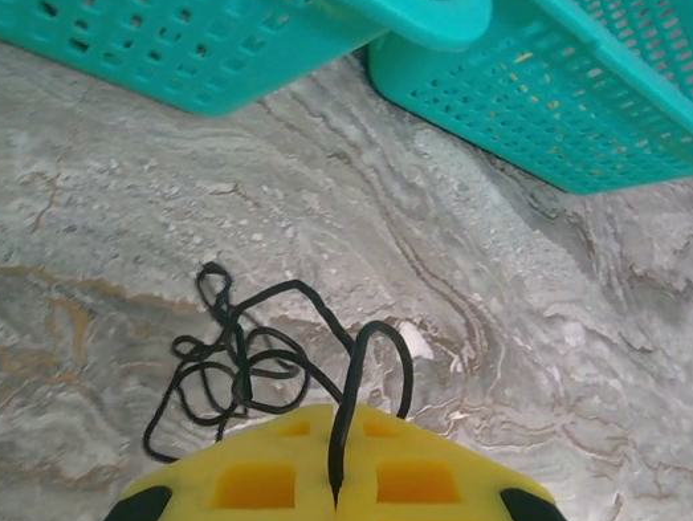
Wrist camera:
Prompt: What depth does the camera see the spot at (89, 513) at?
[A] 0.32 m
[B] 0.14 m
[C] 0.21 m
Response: [B] 0.14 m

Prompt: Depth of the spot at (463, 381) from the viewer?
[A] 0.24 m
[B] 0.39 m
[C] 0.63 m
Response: [A] 0.24 m

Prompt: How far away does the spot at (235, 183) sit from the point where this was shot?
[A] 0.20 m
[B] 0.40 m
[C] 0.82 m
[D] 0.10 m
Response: [A] 0.20 m

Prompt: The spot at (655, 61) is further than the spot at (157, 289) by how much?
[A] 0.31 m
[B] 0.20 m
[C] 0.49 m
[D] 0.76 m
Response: [B] 0.20 m

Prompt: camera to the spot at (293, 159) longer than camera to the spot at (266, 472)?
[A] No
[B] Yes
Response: [B] Yes

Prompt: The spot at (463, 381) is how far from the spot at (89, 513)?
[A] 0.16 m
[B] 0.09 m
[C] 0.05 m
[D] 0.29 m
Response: [A] 0.16 m

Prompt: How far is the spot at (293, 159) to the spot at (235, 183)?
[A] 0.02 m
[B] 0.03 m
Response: [B] 0.03 m

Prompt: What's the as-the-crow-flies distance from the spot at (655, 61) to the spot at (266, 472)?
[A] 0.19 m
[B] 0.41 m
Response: [B] 0.41 m

